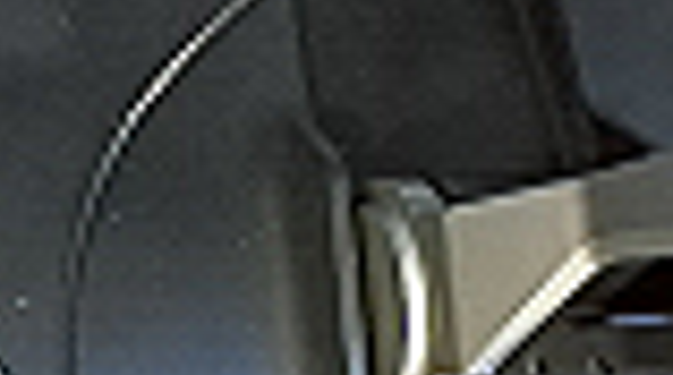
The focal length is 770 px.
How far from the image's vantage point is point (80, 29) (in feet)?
1.401

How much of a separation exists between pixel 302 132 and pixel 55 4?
153 mm

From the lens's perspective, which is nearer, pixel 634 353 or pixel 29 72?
pixel 634 353

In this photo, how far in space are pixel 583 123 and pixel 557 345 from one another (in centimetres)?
26.4

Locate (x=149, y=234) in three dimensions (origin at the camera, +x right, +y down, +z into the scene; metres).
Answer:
(-0.100, 0.025, 0.403)

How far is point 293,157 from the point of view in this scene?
0.443 metres

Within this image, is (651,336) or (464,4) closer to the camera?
(651,336)

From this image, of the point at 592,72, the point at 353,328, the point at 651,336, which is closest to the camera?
the point at 651,336

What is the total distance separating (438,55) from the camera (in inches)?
21.13

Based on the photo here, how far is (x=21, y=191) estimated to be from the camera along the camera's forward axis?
1.276 ft

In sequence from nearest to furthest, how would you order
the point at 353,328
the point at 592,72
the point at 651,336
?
the point at 651,336 → the point at 353,328 → the point at 592,72

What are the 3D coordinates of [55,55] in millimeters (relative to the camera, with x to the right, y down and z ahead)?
(-153, -71, 418)

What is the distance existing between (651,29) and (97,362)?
0.437 metres

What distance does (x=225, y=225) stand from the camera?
418mm

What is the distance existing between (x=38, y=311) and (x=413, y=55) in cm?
29.5

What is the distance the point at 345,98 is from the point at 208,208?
0.130 meters

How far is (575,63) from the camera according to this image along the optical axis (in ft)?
1.749

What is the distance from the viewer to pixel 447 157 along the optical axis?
1.657 ft

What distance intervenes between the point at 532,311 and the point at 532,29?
320mm

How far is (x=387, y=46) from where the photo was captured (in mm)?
527

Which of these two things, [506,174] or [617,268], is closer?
[617,268]

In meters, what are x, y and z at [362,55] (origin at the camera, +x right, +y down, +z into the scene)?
(0.016, -0.086, 0.517)

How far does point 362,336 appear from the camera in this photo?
0.384 m
